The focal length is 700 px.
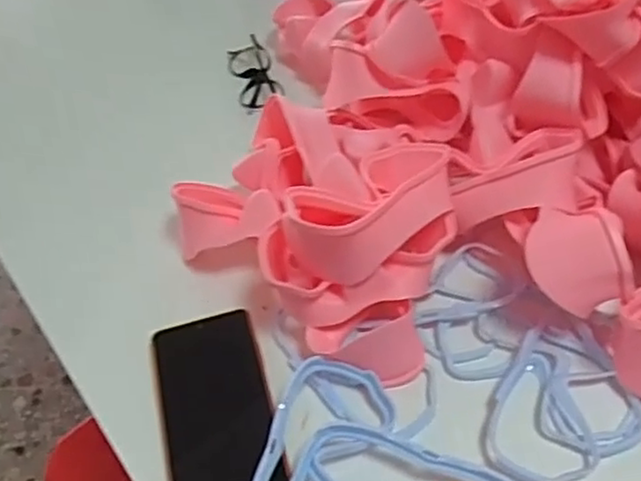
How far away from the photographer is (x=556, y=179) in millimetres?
524

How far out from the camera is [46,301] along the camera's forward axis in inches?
23.54

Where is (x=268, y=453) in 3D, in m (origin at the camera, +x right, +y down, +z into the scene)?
(-0.033, 0.133, 0.438)

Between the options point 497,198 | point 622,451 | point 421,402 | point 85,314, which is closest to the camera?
point 622,451

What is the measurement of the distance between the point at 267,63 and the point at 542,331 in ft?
1.49

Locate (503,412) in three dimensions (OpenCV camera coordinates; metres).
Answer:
(0.123, 0.116, 0.465)

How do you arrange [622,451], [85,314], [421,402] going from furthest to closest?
[85,314] → [421,402] → [622,451]

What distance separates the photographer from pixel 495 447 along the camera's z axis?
1.476ft

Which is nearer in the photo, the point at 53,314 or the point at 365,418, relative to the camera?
the point at 365,418

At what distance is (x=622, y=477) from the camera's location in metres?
0.43

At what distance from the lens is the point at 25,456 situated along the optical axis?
1.38 meters

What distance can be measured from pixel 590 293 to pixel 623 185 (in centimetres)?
13.4

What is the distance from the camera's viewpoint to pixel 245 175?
62.9 cm

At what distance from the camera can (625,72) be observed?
54.9 centimetres

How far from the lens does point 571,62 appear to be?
0.54 metres

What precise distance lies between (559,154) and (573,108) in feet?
0.13

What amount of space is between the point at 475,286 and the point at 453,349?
2.81 inches

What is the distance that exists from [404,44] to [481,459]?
34.3 cm

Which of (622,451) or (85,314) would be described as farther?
(85,314)

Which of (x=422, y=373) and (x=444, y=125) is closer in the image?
(x=422, y=373)

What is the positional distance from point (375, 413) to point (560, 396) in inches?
4.98

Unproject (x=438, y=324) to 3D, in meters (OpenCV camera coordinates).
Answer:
(0.090, 0.064, 0.527)

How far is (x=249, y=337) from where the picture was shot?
540mm
